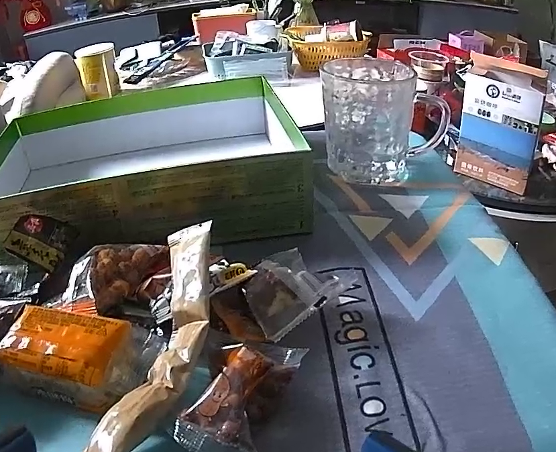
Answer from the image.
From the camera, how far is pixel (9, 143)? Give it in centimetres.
46.2 centimetres
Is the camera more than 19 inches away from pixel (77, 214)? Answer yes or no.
no
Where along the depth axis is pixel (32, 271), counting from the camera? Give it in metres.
0.341 metres
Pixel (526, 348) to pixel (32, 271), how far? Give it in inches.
13.8 inches
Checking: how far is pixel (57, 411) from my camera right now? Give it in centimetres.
24.7 centimetres
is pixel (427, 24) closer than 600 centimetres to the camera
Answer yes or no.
yes
